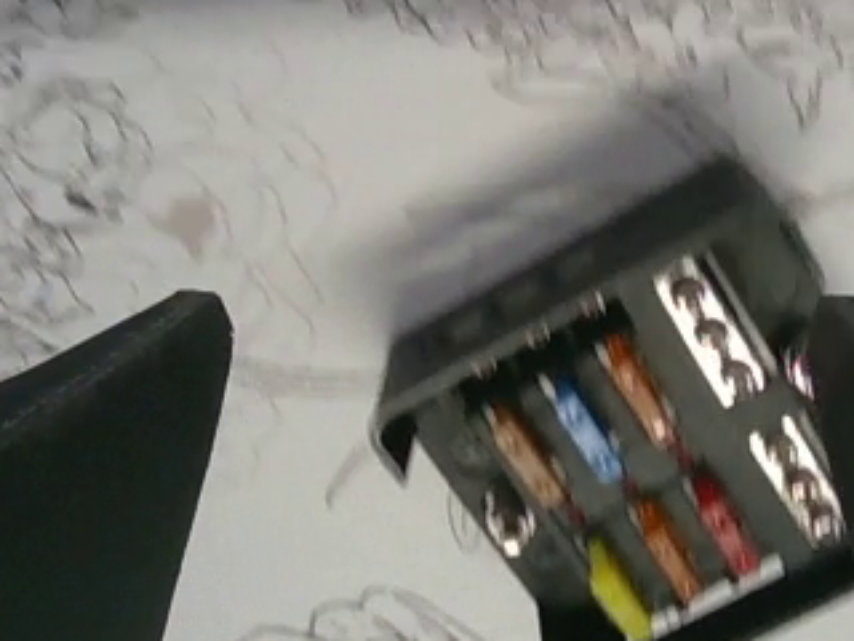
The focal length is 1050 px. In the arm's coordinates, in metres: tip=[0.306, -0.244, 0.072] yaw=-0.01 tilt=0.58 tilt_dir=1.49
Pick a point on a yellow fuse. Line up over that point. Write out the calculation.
Yellow fuse: at (609, 586)
Spot straight below the gripper: (479, 178)
Gap right in the image ≈ 0.024 m
Gap up in the image ≈ -0.074 m
Image right, in the arm's axes = (cos(yaw), sin(yaw)) = (cos(-0.01), sin(-0.01)) = (1.000, -0.010)
Image up, in the arm's axes = (-sin(yaw), cos(yaw)) = (0.010, 1.000)
Move = gap right · image right + gap up · image up = 0.024 · (1.000, -0.010) + (-0.074) · (0.010, 1.000) = (0.023, -0.074) m
Goal = tip + move = (0.306, -0.244) + (0.023, -0.074) = (0.329, -0.318) m
Length of the move = √(0.023² + (-0.074)²) = 0.077 m
Lined up already (within 0.02 m)? 0.077 ≥ 0.02, so no
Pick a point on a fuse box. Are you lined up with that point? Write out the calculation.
Fuse box: at (615, 404)
Spot straight below the gripper: (479, 178)
Gap right in the image ≈ 0.024 m
Gap up in the image ≈ -0.035 m
Image right, in the arm's axes = (cos(yaw), sin(yaw)) = (cos(-0.01), sin(-0.01)) = (1.000, -0.010)
Image up, in the arm's axes = (-sin(yaw), cos(yaw)) = (0.010, 1.000)
Move = gap right · image right + gap up · image up = 0.024 · (1.000, -0.010) + (-0.035) · (0.010, 1.000) = (0.024, -0.035) m
Goal = tip + move = (0.306, -0.244) + (0.024, -0.035) = (0.330, -0.279) m
Length of the move = √(0.024² + (-0.035)²) = 0.042 m
Lined up (within 0.02 m)? 0.042 ≥ 0.02, so no
